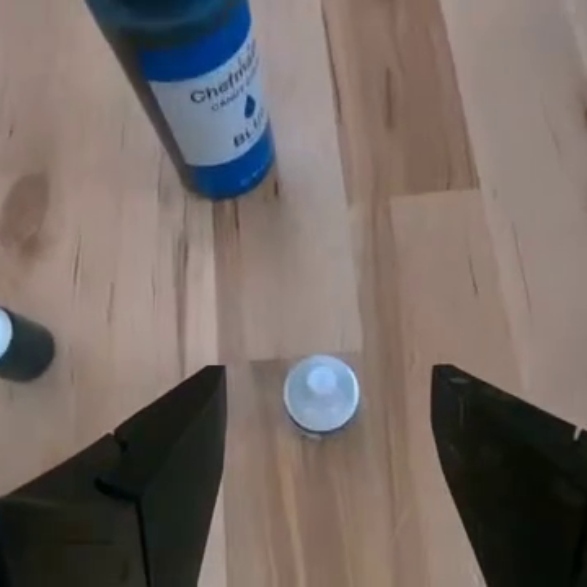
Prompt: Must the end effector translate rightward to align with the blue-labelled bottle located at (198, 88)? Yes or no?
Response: No.

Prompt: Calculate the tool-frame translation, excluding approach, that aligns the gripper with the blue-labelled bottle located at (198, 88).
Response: Left by 3.1 cm, up by 5.8 cm.

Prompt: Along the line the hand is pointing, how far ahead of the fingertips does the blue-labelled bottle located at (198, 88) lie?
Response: Approx. 3.8 cm.

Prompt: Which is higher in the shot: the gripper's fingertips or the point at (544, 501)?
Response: The gripper's fingertips.

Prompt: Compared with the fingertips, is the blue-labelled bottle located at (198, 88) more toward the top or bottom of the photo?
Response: Top.

